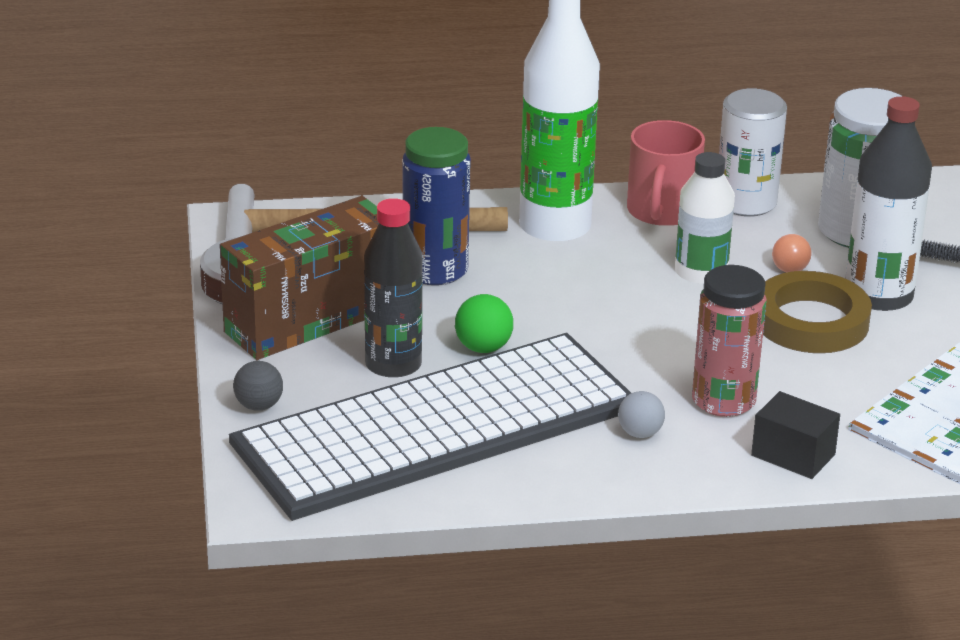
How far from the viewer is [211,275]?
7.610ft

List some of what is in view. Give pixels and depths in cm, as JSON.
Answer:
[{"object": "jar", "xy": [439, 200], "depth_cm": 231.1}, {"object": "ball", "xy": [484, 323], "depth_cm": 223.4}]

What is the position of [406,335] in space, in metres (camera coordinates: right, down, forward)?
(-0.069, 0.015, 2.211)

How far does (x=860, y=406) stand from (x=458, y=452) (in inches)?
15.34

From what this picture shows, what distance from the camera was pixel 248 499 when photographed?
6.790 ft

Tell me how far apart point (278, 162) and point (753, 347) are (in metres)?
1.93

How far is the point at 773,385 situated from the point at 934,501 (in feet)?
0.69

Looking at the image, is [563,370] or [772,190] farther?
[772,190]

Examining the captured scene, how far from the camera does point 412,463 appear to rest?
6.871 feet

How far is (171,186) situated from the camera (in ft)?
12.75

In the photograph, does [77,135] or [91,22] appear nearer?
[77,135]

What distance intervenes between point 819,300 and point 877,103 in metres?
0.21

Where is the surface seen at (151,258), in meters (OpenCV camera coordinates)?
(-0.515, -0.096, 3.694)

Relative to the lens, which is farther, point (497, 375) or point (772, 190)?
point (772, 190)

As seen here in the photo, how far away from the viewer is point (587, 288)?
2.37 m

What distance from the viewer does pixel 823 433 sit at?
2094 mm

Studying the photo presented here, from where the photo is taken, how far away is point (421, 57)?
4298 mm

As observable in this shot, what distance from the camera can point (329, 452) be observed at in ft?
6.91
